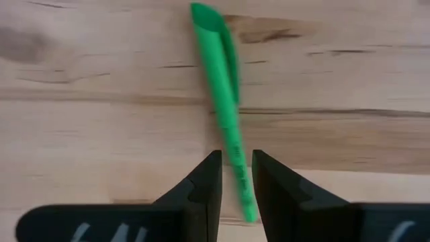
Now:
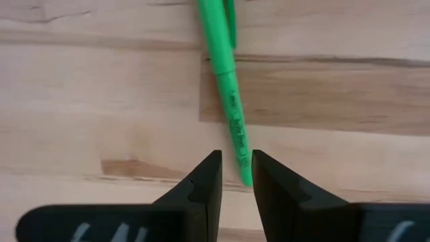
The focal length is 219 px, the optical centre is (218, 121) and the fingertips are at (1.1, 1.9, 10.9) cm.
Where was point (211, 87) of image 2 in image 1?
[215, 136]
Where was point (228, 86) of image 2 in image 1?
[232, 137]
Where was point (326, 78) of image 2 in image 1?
[322, 127]
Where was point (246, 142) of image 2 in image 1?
[248, 185]
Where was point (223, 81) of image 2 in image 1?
[227, 132]
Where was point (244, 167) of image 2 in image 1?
[247, 206]
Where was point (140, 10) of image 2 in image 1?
[153, 72]
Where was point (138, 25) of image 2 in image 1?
[151, 84]
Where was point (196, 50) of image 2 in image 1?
[202, 104]
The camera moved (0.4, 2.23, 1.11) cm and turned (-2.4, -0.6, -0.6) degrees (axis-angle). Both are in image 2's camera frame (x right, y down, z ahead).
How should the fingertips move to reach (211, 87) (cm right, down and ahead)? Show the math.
Same point in image 1: (215, 136)
Lens distortion: small
Corrected for the turn = (215, 136) rotated by (2.4, 0.6, 0.6) degrees = (217, 127)
Shift in y = 127 - 87 = 40 px
Pixels from centre = 127 - 121 = 6 px
Depth = (focal length × move down - pixels from centre × move ahead) / shift = (219 × 2.23 - 6 × 1.11) / 40 = (488.37 - 6.66) / 40 = 481.71 / 40 = 12.0 cm
Right of the camera = (x - centre x) × depth / focal length = (211 - 218) × 12.0 / 219 = -0.4 cm
Down from the camera = (y - centre y) × depth / focal length = (87 - 121) × 12.0 / 219 = -1.9 cm
Offset = (right, down, depth) - fingertips = (-0.4, -1.9, 12.0) - (1.1, 1.9, 10.9) = (-1.5, -3.8, 1.1) cm
If I closed now, would that point be between the fingertips? no
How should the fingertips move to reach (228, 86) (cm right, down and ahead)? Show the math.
Same point in image 1: (232, 137)
Lens distortion: small
Corrected for the turn = (232, 137) rotated by (2.4, 0.6, 0.6) degrees = (234, 128)
Shift in y = 128 - 86 = 42 px
Pixels from centre = 128 - 121 = 7 px
Depth = (focal length × move down - pixels from centre × move ahead) / shift = (219 × 2.23 - 7 × 1.11) / 42 = (488.37 - 7.77) / 42 = 480.6 / 42 = 11.4 cm
Right of the camera = (x - centre x) × depth / focal length = (228 - 218) × 11.4 / 219 = 0.5 cm
Down from the camera = (y - centre y) × depth / focal length = (86 - 121) × 11.4 / 219 = -1.8 cm
Offset = (right, down, depth) - fingertips = (0.5, -1.8, 11.4) - (1.1, 1.9, 10.9) = (-0.6, -3.7, 0.5) cm
If I closed now, would that point be between the fingertips? no
